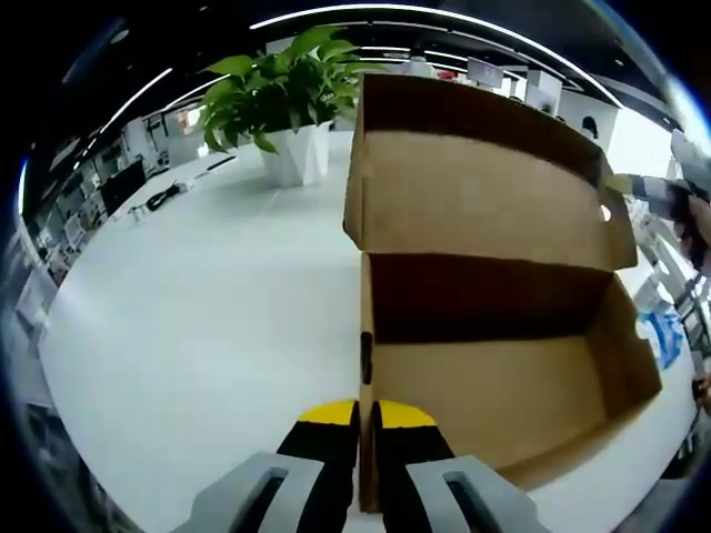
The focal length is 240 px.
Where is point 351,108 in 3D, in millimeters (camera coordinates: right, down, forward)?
(-31, -356, 353)

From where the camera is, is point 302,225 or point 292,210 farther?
point 292,210

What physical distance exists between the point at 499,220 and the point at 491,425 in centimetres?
16.2

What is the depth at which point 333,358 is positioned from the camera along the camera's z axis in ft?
0.68

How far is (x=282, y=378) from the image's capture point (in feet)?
0.63

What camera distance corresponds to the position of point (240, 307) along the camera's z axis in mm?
242

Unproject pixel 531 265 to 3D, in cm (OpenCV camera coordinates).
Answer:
(13.0, -2.1, 15.3)

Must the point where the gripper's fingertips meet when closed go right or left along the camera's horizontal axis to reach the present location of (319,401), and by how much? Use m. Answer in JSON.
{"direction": "left", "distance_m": 0.038}

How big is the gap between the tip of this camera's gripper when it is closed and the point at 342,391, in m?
0.07

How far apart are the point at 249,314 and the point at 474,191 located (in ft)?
0.81

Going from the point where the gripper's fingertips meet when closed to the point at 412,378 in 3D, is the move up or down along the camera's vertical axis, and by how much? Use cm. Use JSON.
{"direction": "down", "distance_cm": 2.0}

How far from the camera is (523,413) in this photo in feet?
0.50

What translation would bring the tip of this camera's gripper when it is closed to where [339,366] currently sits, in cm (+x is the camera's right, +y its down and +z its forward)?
(-2.2, 1.6, 7.7)

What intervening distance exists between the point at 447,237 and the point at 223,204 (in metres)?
0.47

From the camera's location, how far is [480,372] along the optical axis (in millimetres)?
181

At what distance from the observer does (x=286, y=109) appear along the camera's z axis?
289mm

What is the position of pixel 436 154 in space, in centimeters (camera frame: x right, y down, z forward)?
(5.0, -10.0, 14.6)

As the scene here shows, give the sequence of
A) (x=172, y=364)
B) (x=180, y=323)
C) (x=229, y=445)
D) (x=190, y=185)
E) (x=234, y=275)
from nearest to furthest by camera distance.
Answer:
(x=229, y=445) → (x=172, y=364) → (x=180, y=323) → (x=234, y=275) → (x=190, y=185)

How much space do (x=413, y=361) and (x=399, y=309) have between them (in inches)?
1.83

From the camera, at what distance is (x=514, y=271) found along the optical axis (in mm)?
157

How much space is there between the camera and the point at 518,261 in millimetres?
152

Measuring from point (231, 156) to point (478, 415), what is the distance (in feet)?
3.34

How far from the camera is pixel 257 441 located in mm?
152

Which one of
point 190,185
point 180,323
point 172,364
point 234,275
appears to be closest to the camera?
point 172,364

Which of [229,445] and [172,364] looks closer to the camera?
[229,445]

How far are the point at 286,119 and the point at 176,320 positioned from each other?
0.36m
